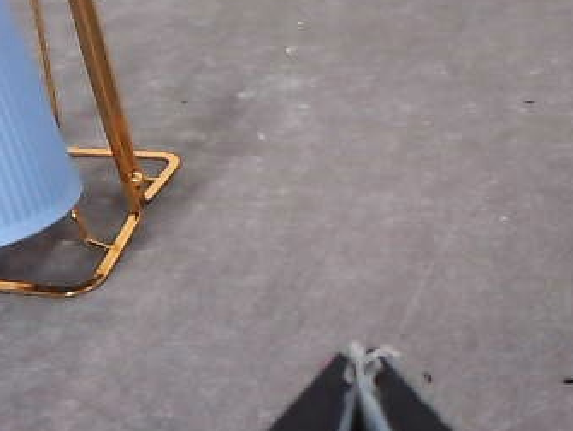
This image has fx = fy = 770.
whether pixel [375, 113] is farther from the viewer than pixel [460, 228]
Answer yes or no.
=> yes
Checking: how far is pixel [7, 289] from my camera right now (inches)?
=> 14.2 in
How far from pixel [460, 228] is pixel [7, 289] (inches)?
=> 8.3 in
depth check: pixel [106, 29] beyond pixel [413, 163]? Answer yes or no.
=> yes
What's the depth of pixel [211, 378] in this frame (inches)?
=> 11.8 in
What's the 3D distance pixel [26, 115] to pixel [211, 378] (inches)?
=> 4.9 in
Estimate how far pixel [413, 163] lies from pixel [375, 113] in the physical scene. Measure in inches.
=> 2.7 in
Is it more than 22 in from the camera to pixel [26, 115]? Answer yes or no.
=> no
